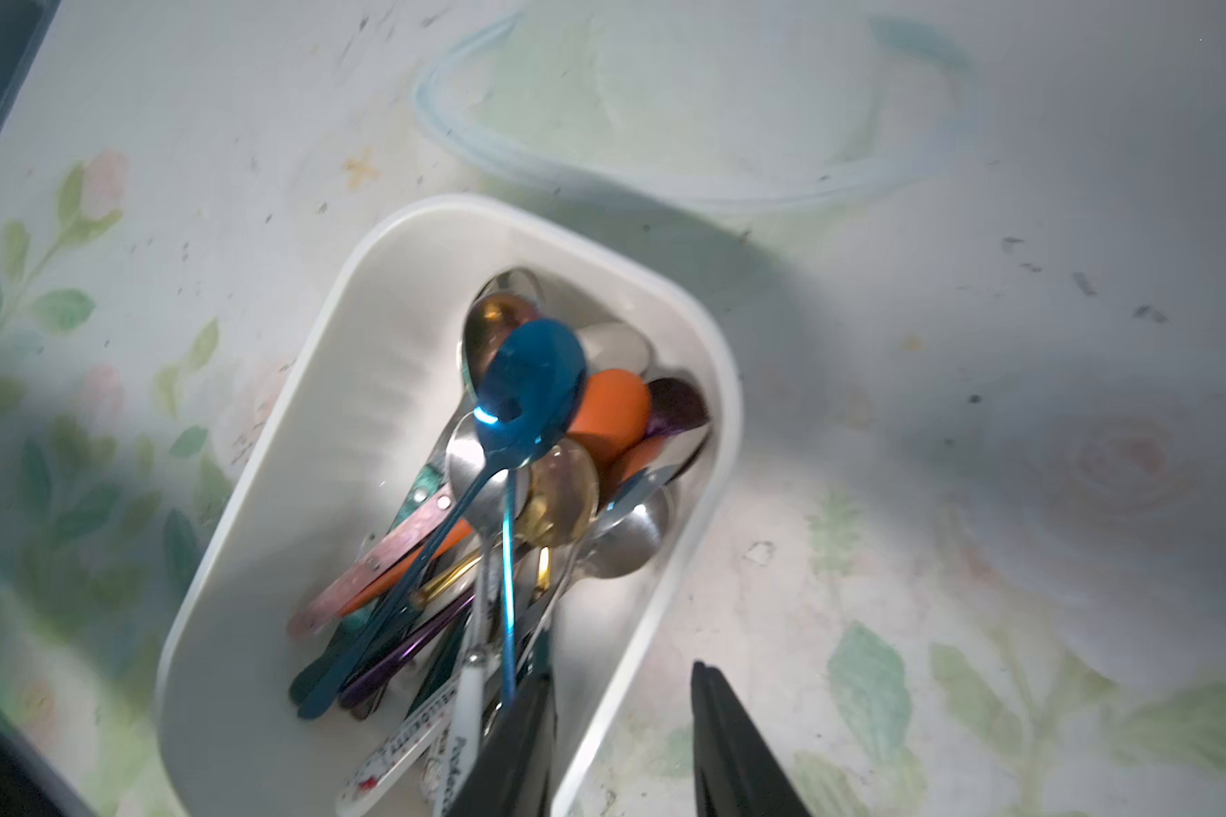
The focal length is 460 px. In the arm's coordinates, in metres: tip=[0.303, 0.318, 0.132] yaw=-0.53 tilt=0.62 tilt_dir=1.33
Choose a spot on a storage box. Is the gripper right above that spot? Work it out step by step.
Storage box: at (261, 569)
Going straight down, the gripper lands at: (645, 615)
Error right in the picture ≈ -0.169 m
Error up in the picture ≈ 0.004 m
Picture right, in the arm's axes = (cos(yaw), sin(yaw)) = (cos(-0.53), sin(-0.53)) = (0.863, -0.506)
Picture up, in the arm's axes = (-sin(yaw), cos(yaw)) = (0.506, 0.863)
Move = error right * picture right + error up * picture up = -0.169 * (0.863, -0.506) + 0.004 * (0.506, 0.863) = (-0.144, 0.089) m
Goal = tip + move = (0.303, 0.318) + (-0.144, 0.089) = (0.159, 0.407) m
Distance to move = sqrt((-0.144)^2 + 0.089^2) = 0.169 m
Lined up (within 0.02 m)? 0.169 >= 0.02, so no
